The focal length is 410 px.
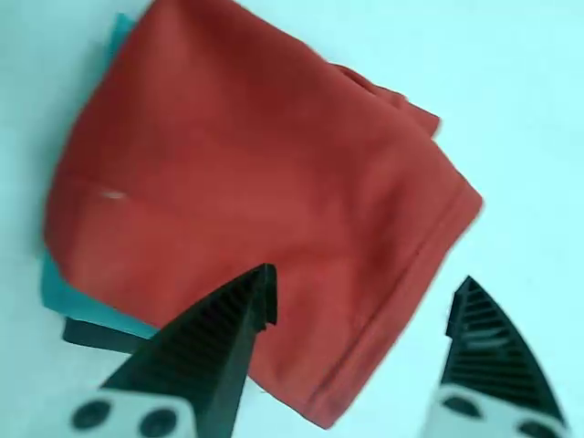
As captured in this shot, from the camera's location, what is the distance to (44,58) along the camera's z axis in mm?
204

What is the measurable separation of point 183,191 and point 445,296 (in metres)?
0.197

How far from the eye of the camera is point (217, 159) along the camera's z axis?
195 millimetres

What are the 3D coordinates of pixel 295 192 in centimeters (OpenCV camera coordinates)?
(-0.2, -1.4, 20.6)

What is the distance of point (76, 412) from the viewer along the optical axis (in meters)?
0.071

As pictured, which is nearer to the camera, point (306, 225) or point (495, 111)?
point (306, 225)

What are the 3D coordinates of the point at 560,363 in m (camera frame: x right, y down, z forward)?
(0.208, 0.115, 0.328)

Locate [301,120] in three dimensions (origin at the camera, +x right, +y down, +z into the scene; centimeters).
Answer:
(0.1, -4.7, 19.8)

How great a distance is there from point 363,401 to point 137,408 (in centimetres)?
23.7

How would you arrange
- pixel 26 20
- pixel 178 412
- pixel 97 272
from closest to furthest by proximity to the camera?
pixel 178 412
pixel 97 272
pixel 26 20

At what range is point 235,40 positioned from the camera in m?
0.186

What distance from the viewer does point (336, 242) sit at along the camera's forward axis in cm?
20.8

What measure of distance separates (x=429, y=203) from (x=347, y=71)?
99mm

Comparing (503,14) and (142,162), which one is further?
(503,14)

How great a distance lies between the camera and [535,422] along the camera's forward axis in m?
0.072

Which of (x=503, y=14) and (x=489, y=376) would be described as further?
(x=503, y=14)

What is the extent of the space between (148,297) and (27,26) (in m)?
0.146

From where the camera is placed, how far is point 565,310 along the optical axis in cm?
32.5

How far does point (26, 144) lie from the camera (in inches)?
8.07

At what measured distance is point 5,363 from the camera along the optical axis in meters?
0.212

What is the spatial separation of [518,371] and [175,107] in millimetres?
163

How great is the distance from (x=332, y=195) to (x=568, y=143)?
0.217 meters

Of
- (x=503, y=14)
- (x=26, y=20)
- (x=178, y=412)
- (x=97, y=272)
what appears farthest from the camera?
(x=503, y=14)
